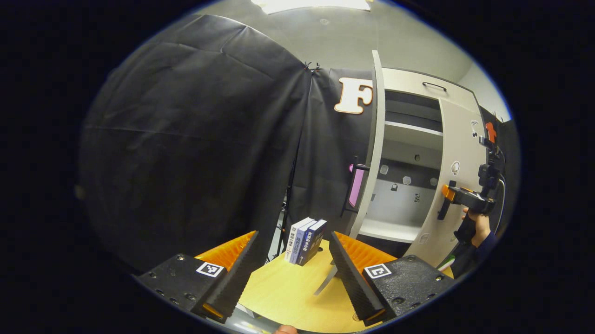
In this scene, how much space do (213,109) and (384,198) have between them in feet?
2.73

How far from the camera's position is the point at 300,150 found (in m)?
0.80

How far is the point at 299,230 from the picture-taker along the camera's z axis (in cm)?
55.9

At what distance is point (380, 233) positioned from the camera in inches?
16.02

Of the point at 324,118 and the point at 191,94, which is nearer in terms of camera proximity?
the point at 191,94

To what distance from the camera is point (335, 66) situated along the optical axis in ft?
2.56

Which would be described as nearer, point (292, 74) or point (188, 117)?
point (188, 117)

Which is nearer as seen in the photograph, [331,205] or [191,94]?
[191,94]

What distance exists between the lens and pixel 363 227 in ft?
1.52

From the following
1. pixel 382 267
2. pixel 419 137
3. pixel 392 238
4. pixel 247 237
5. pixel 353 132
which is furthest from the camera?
pixel 353 132

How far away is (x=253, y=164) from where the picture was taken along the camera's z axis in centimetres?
59.6

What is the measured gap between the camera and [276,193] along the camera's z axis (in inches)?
28.92

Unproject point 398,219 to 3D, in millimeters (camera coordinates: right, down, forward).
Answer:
(493, 272, 558)

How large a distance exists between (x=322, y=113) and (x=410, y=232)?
820 millimetres

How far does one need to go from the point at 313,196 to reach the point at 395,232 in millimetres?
520

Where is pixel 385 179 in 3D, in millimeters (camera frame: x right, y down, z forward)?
(432, 55, 634)

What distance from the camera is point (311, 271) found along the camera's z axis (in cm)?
52.8

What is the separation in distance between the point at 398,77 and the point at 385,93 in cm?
11.4

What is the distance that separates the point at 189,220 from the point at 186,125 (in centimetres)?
36.3

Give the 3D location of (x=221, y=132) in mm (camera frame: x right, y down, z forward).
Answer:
(-257, -146, 452)

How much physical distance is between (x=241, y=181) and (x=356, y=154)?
0.59m

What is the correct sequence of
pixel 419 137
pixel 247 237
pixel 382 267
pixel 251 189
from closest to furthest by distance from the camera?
pixel 382 267, pixel 247 237, pixel 419 137, pixel 251 189

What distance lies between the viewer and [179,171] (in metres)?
0.35
